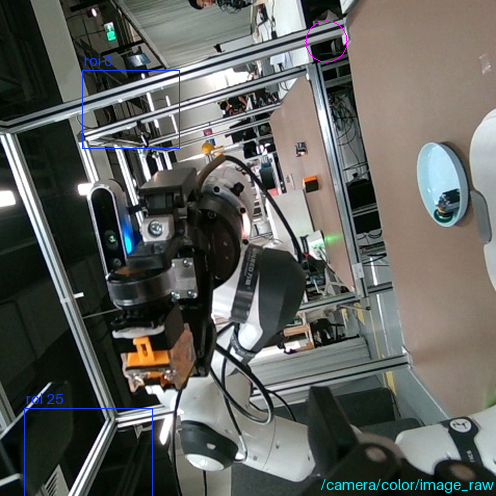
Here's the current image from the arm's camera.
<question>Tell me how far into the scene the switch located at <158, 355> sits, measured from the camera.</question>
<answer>27.7 cm.</answer>
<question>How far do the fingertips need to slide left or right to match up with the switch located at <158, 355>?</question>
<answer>3.0 cm left.</answer>
